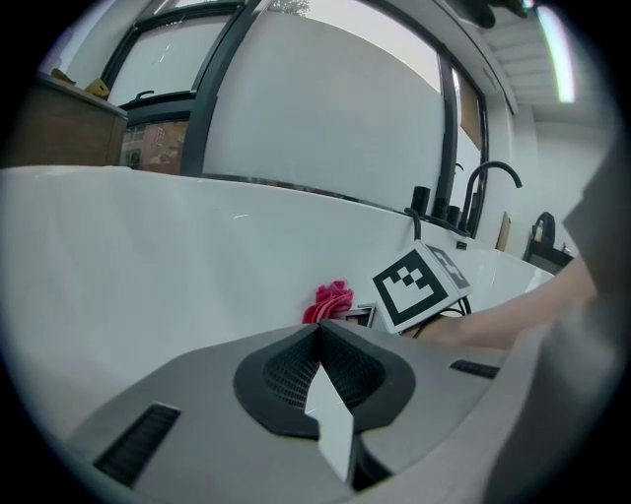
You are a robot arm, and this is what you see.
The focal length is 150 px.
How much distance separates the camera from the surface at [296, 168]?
Approx. 66.2 cm
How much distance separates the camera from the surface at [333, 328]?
Approx. 9.3 cm
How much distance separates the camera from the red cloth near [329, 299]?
Approx. 21.1 cm
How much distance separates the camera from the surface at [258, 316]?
Approx. 20.4 cm
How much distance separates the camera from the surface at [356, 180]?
Approx. 76.3 cm
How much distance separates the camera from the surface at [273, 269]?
Approx. 20.5 cm
